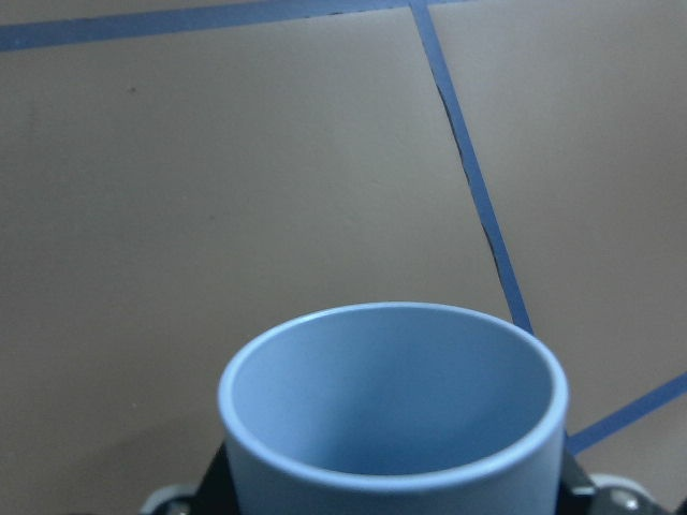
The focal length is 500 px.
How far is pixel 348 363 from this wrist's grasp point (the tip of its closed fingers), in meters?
0.027

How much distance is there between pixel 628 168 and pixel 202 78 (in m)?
0.243

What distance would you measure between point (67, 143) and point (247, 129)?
0.067 meters

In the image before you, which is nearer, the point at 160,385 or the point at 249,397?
the point at 249,397

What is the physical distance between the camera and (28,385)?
171 millimetres

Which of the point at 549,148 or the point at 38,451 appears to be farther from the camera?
the point at 549,148

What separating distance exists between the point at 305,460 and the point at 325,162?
0.401 ft

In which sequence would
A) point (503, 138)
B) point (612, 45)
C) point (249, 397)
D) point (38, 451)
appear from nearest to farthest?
point (249, 397) < point (38, 451) < point (503, 138) < point (612, 45)

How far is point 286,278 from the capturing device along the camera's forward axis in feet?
0.679

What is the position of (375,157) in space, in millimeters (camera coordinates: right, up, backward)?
(13, 46, -227)

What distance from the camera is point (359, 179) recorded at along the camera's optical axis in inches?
8.79

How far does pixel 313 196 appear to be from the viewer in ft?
0.706

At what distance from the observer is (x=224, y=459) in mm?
124

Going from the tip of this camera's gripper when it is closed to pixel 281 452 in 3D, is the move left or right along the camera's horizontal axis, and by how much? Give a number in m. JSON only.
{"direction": "left", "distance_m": 0.029}

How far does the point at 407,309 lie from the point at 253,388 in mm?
63

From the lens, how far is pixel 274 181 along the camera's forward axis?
0.688 ft

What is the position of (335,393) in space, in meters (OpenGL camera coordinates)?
(-0.004, -0.046, -0.171)

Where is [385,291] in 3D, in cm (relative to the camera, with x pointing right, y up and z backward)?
(1.8, -1.5, -22.2)

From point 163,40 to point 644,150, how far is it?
0.897ft

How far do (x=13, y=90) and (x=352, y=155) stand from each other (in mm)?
132

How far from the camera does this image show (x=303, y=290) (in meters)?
0.209

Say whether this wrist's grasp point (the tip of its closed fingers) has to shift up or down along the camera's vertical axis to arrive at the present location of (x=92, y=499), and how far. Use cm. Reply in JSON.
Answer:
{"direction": "down", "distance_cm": 2.7}

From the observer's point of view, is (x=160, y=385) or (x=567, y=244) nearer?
(x=160, y=385)

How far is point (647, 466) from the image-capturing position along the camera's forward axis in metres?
0.274

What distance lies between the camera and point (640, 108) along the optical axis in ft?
0.994

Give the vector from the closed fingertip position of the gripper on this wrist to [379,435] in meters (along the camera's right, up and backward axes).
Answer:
(0.000, -0.003, -0.009)

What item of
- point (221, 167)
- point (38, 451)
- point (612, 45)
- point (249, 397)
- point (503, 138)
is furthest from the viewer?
point (612, 45)
